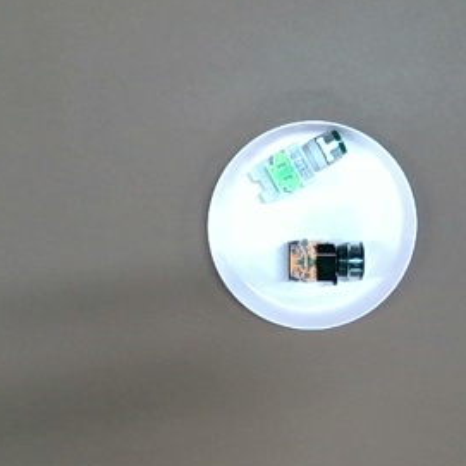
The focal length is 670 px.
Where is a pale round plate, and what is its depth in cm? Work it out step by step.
Pixel: (358, 200)
Edge pixels: (239, 299), (386, 152)
Apparent span = √((386 - 239)² + (299 - 152)²) = 208 px
Real span ≈ 18.4 cm
Distance = focal length · real span / apparent span = 670 · 18.4 / 208 = 59.3 cm
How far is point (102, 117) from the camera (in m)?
0.585
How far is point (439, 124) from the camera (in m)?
0.590
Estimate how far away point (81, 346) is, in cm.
61.7
